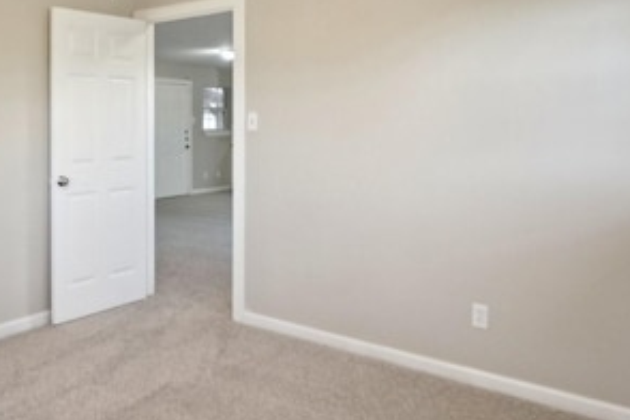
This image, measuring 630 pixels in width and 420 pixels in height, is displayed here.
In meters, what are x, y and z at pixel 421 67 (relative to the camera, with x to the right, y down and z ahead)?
(0.52, -0.75, 3.29)

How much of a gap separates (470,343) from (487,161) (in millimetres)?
910

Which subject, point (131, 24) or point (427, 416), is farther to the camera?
point (131, 24)

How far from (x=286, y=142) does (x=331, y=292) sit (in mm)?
910

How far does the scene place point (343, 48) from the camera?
11.4ft

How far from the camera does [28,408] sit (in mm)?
2647

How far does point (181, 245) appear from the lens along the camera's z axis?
6.14m

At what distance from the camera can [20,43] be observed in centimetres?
333

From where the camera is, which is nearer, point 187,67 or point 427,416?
point 427,416

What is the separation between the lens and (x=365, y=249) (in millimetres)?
3570

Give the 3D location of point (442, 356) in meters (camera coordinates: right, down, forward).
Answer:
(0.60, 0.72, 3.44)

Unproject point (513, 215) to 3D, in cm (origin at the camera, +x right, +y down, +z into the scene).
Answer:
(89, 0, 318)

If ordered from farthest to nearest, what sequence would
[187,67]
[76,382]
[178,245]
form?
[187,67]
[178,245]
[76,382]

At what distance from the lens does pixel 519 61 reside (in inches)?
120

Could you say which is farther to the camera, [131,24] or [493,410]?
[131,24]

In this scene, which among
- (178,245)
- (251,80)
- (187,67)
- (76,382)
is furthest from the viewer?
(187,67)

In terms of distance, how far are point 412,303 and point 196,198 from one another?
21.9 ft

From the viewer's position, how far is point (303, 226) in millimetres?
3733

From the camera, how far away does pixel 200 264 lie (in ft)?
17.8

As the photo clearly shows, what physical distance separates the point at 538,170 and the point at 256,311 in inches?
72.3

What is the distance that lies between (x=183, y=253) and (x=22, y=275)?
2.32 meters

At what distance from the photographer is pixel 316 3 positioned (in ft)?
11.5

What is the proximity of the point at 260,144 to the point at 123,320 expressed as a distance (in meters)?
1.44
